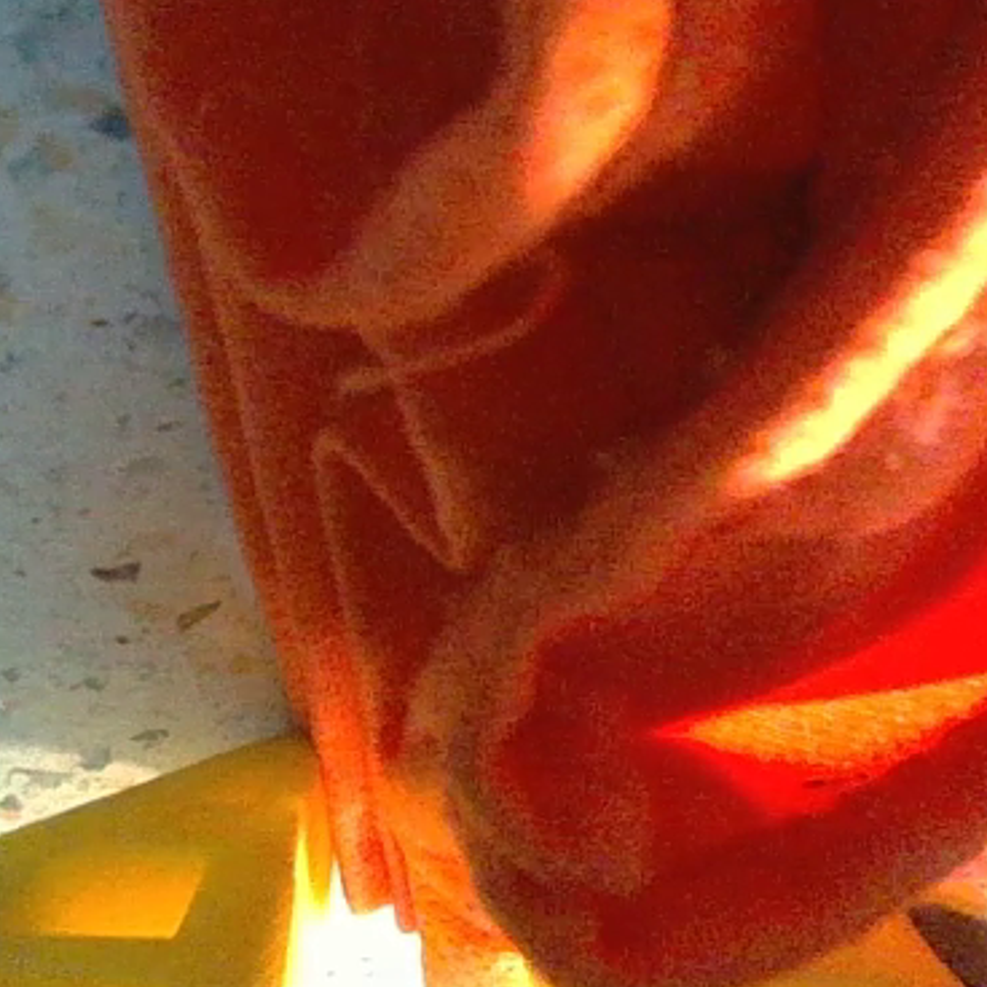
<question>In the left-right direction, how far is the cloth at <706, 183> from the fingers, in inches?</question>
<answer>0.5 inches to the right</answer>
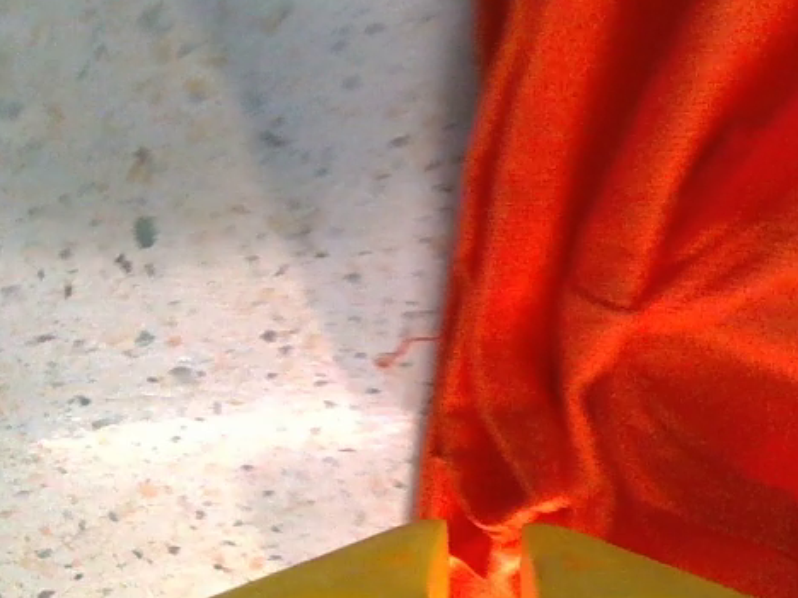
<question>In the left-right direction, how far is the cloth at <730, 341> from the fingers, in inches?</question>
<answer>2.3 inches to the right</answer>
